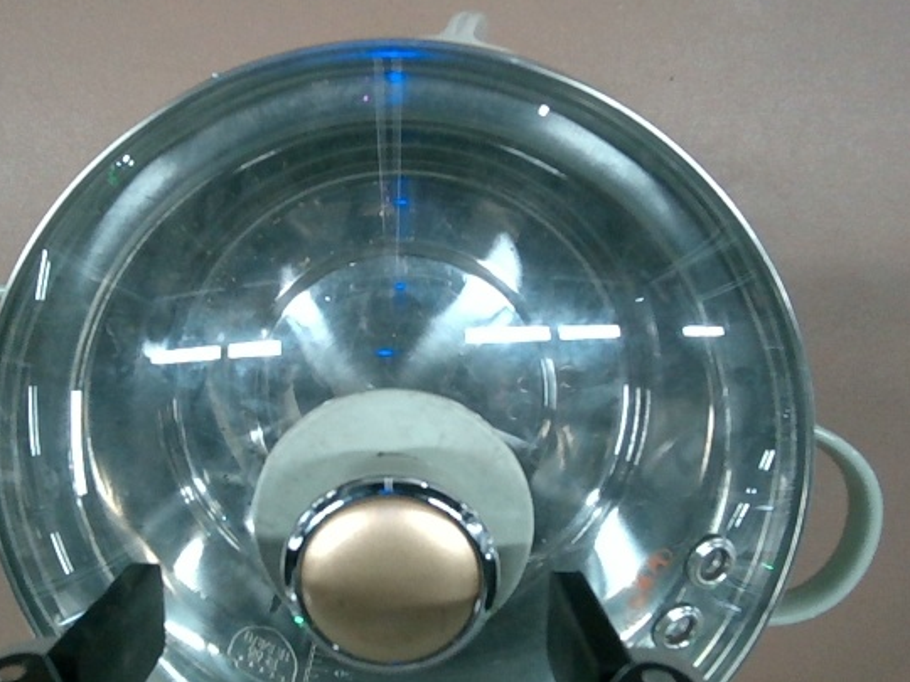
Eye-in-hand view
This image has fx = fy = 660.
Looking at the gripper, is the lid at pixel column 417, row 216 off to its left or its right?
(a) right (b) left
(a) right
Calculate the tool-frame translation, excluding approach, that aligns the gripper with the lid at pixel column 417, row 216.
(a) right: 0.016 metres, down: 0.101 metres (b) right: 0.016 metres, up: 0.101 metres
(b) right: 0.016 metres, up: 0.101 metres
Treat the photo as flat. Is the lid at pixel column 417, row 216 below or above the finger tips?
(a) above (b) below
(a) above
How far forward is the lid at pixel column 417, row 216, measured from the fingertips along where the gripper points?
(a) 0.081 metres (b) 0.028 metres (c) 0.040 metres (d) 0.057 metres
(c) 0.040 metres
